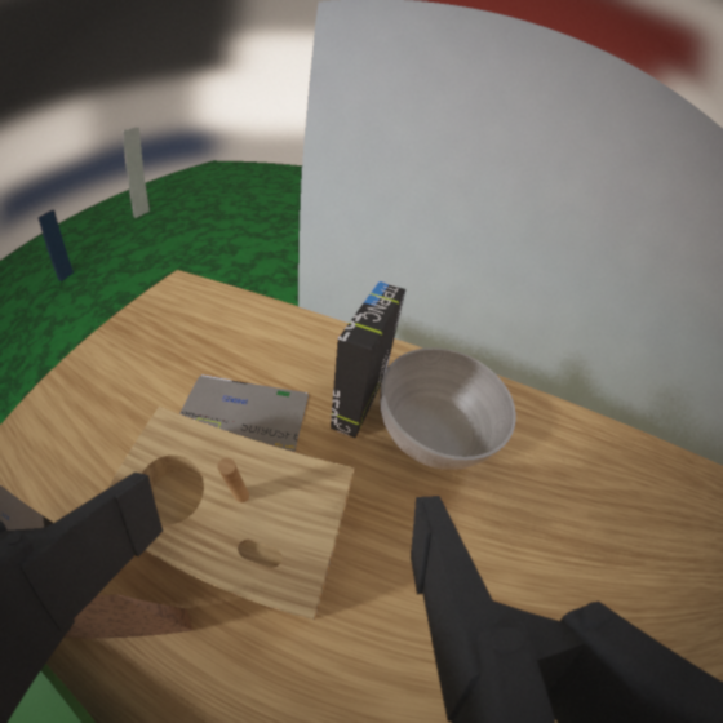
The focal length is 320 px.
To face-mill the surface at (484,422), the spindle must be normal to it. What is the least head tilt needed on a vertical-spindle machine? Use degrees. 56
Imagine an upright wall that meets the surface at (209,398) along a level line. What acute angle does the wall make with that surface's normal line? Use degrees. 0
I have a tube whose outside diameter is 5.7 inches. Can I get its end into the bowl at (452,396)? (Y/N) N
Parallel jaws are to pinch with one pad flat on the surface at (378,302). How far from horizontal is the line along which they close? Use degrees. 90
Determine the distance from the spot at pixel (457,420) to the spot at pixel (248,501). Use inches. 5.8
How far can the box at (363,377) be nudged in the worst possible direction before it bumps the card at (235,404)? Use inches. 0.8
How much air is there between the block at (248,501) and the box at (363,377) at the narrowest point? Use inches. 1.6
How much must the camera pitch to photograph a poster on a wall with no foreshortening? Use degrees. 44
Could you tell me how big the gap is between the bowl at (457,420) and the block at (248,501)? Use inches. 1.3
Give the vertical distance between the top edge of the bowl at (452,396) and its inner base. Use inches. 1.3
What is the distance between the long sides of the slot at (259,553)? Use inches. 0.4
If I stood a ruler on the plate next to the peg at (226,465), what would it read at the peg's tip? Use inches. 1.2
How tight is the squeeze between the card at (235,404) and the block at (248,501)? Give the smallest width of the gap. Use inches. 0.2
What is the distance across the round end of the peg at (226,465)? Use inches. 0.3
